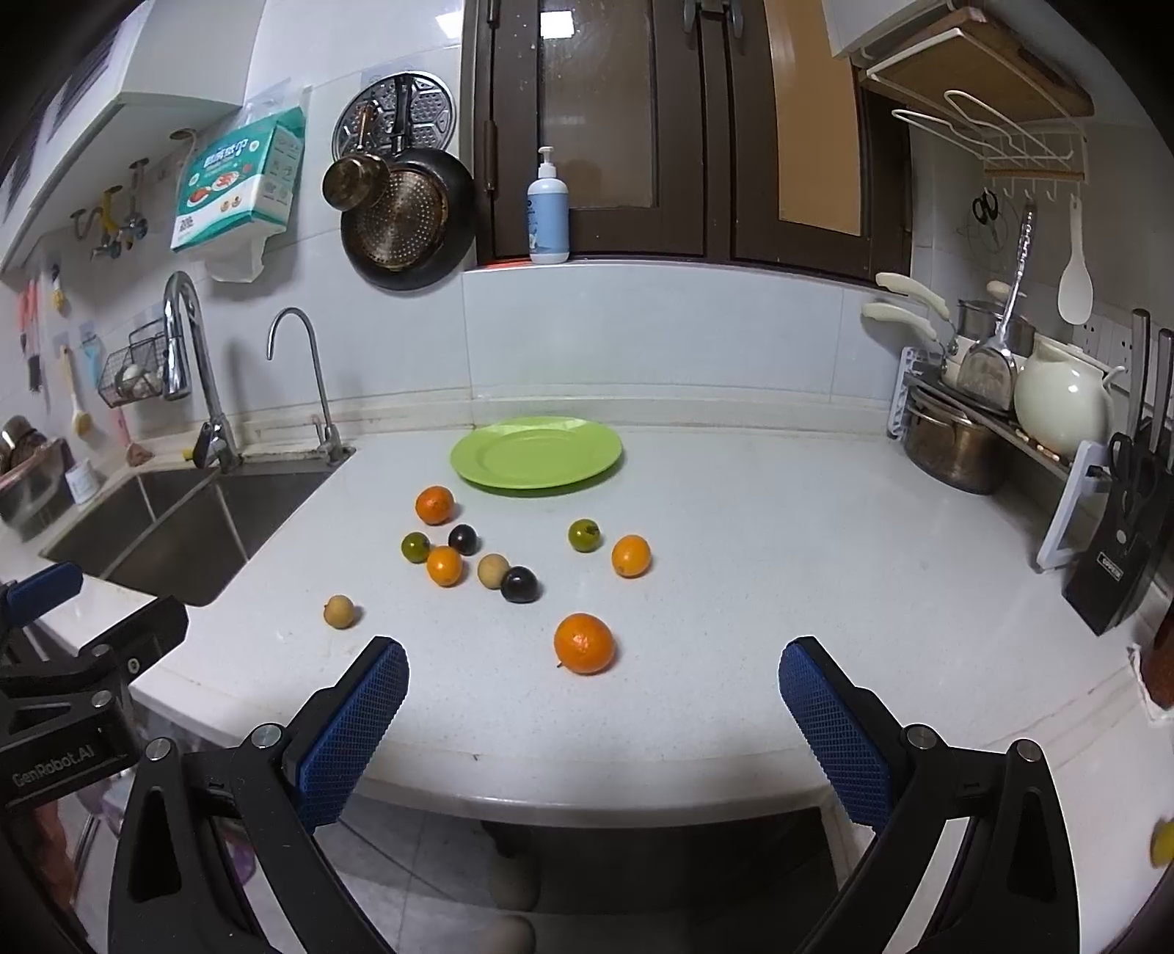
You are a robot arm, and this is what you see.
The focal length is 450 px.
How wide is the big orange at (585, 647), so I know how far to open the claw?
Approximately 1.4 in.
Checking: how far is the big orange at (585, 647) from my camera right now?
Approximately 10.8 in.
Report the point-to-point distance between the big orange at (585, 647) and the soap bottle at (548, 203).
Approximately 22.6 in.
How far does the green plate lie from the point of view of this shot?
Approximately 23.1 in.
